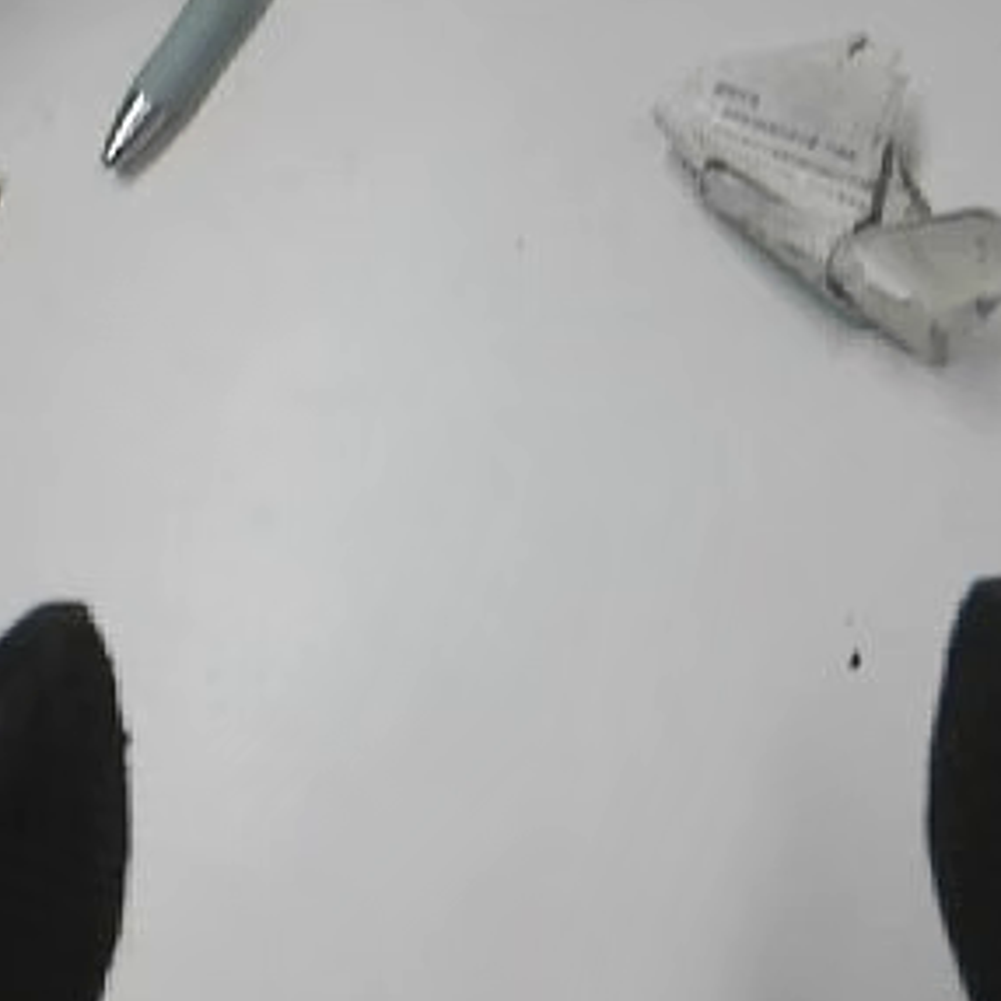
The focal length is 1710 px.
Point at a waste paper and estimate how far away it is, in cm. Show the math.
Location: (845, 190)
Edges: (749, 56), (951, 350)
Span in pixels = sqrt((951 - 749)^2 + (350 - 56)^2) = 357 px
Actual span ≈ 7.3 cm
Distance from the camera = focal length * actual span / span in pixels = 1710 * 7.3 / 357 = 35.0 cm
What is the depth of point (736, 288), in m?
0.344
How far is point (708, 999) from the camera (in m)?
0.295
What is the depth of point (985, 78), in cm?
36.0
